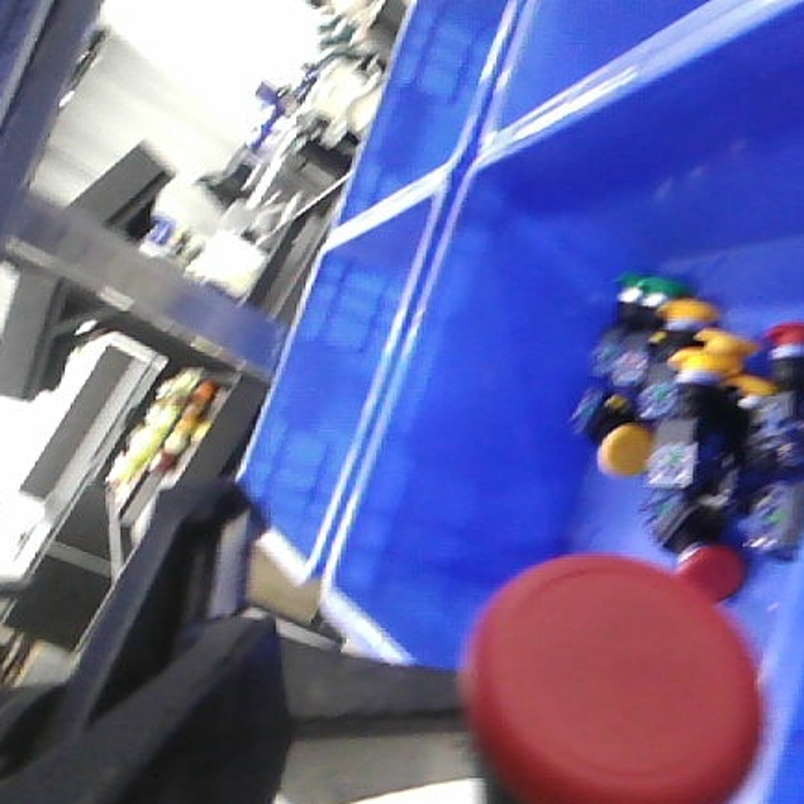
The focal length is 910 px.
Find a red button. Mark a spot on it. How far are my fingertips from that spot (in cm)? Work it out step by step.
Where the fingertips would meet: pixel (560, 673), depth ≈ 11.7 cm
Red button: pixel (614, 703), depth ≈ 10.4 cm
Ahead = object depth − fingertip depth = 10.4 − 11.7 = -1.3 cm
Right of the fingertips ≈ 0.6 cm
Down from the fingertips ≈ 0.0 cm
Total distance = √(ahead² + right² + down²) = √((-1.3)² + 0.6² + 0.0²) = 1.4 cm
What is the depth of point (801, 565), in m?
0.239
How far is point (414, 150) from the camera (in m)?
1.067
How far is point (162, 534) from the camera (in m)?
0.184
